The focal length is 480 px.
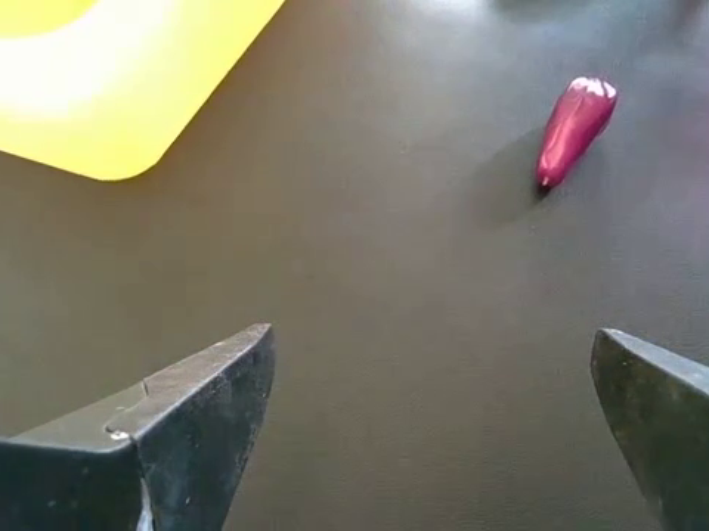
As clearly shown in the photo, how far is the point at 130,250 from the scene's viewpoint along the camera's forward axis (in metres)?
0.180

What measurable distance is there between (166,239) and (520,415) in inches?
5.49

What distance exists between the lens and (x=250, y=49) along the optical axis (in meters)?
0.241

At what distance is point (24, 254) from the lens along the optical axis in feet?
0.588

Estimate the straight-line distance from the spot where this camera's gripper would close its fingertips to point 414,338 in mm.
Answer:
52

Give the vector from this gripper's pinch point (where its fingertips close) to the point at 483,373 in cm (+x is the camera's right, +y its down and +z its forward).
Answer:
(2.6, 1.5, 4.5)

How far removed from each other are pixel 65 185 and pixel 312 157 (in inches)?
3.89

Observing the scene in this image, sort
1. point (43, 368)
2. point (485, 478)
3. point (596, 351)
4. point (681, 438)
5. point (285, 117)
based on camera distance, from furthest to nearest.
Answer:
point (285, 117)
point (43, 368)
point (485, 478)
point (596, 351)
point (681, 438)

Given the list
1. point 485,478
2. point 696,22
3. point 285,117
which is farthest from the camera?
point 696,22

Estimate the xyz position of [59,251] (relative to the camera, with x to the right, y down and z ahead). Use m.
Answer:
(-0.108, -0.005, 0.180)

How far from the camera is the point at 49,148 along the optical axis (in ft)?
0.611

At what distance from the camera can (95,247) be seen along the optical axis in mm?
181

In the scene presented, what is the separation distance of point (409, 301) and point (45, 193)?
0.490 ft

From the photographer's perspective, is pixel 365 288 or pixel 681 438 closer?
pixel 681 438

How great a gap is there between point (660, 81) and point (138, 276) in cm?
25.6

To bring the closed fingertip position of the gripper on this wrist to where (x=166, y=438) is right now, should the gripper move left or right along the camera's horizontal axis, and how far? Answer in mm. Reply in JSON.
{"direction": "left", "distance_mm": 42}

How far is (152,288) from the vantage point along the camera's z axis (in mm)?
172

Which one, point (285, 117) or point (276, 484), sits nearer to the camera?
point (276, 484)

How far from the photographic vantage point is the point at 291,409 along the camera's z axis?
0.149 metres

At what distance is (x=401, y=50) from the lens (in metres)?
0.242

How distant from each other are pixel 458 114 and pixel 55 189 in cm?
17.2

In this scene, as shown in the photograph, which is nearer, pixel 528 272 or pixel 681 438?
pixel 681 438

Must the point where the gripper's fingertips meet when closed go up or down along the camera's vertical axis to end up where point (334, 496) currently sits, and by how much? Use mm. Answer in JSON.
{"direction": "down", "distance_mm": 46}

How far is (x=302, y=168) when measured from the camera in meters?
0.200

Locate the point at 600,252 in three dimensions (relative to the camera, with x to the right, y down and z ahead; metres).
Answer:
(0.094, -0.005, 0.177)

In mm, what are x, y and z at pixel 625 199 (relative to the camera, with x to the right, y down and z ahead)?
(112, -27, 191)

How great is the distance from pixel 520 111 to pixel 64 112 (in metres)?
0.183
